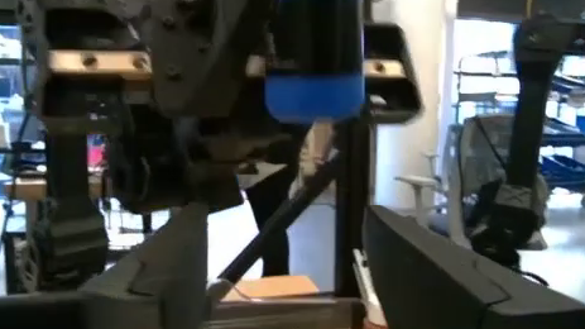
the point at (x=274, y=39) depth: 122mm.
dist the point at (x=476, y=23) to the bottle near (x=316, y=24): 5285mm.
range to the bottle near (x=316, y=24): 115mm.
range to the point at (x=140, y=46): 174mm.
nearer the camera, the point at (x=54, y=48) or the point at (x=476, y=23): The point at (x=54, y=48).
